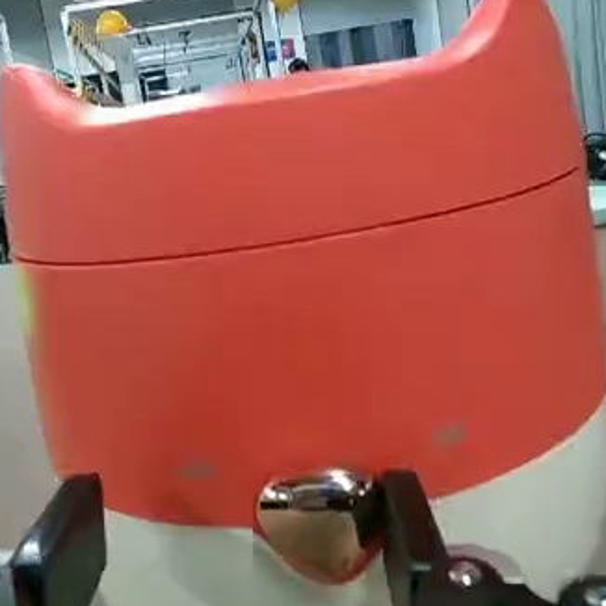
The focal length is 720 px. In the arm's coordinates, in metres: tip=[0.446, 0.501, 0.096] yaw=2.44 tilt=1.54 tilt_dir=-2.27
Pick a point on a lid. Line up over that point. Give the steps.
Lid: pixel (303, 151)
Going straight down, the gripper lands at: (245, 498)
Offset right in the picture ~ 0.023 m
Offset up in the picture ~ -0.001 m
Picture right, in the arm's axes = (cos(yaw), sin(yaw)) = (cos(2.44), sin(2.44)) = (-0.764, 0.645)
Picture up, in the arm's axes = (-sin(yaw), cos(yaw)) = (-0.645, -0.764)
Move = offset right * picture right + offset up * picture up = 0.023 * (-0.764, 0.645) + (-0.001) * (-0.645, -0.764) = (-0.017, 0.016) m
New position = tip + move = (0.446, 0.501) + (-0.017, 0.016) = (0.429, 0.517) m
Length of the move = sqrt((-0.017)**2 + 0.016**2) = 0.023 m
Lined up before moving (within 0.02 m)? 0.023 >= 0.02, so no
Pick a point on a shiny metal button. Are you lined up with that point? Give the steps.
Shiny metal button: pixel (318, 517)
Going straight down, the gripper lands at: (245, 498)
Offset right in the picture ~ 0.015 m
Offset up in the picture ~ -0.004 m
Picture right, in the arm's axes = (cos(yaw), sin(yaw)) = (cos(2.44), sin(2.44)) = (-0.764, 0.645)
Picture up, in the arm's axes = (-sin(yaw), cos(yaw)) = (-0.645, -0.764)
Move = offset right * picture right + offset up * picture up = 0.015 * (-0.764, 0.645) + (-0.004) * (-0.645, -0.764) = (-0.009, 0.013) m
New position = tip + move = (0.446, 0.501) + (-0.009, 0.013) = (0.437, 0.514) m
Length of the move = sqrt((-0.009)**2 + 0.013**2) = 0.016 m
Lined up (within 0.02 m)? 0.016 < 0.02, so yes
